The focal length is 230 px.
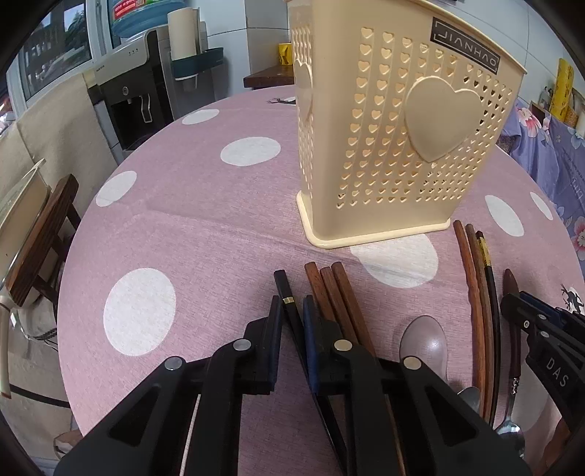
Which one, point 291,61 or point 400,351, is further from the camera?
point 291,61

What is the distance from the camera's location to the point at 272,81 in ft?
1.81

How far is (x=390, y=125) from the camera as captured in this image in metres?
0.08

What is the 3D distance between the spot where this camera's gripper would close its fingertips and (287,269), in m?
0.02

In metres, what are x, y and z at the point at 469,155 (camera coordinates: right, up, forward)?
(0.113, 0.057, 0.102)

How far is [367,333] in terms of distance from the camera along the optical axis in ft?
0.38

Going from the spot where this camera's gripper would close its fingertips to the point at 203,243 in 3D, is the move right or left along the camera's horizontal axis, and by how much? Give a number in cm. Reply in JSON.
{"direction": "left", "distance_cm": 6.7}

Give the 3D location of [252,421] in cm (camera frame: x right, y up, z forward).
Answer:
(-2.1, -9.2, 9.0)

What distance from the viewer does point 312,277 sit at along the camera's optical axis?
0.14m

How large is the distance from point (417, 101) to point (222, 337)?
0.16 meters

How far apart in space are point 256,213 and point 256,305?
77mm

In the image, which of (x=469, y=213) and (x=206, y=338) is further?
(x=469, y=213)

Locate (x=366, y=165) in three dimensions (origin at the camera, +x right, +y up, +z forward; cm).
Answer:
(3.7, 4.0, 10.4)

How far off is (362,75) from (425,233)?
0.14m

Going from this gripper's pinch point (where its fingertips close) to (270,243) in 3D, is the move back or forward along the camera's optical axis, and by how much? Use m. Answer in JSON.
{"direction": "forward", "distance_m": 0.027}

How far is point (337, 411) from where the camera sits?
0.09 meters

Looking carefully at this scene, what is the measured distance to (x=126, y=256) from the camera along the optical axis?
153 millimetres

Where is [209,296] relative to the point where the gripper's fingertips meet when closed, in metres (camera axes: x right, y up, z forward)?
(-0.053, 0.002, 0.004)

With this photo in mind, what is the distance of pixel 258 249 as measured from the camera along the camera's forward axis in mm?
155

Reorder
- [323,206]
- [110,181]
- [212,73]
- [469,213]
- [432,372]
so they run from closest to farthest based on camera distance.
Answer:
[432,372] < [323,206] < [469,213] < [110,181] < [212,73]

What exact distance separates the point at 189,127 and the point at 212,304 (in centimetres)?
30.8

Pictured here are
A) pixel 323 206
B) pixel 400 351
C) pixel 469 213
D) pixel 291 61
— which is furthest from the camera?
pixel 291 61

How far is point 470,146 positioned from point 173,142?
1.144 ft

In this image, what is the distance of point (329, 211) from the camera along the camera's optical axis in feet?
0.43

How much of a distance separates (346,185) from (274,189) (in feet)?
0.30

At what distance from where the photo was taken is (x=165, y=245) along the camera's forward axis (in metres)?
0.16

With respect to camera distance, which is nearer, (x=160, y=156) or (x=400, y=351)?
(x=400, y=351)
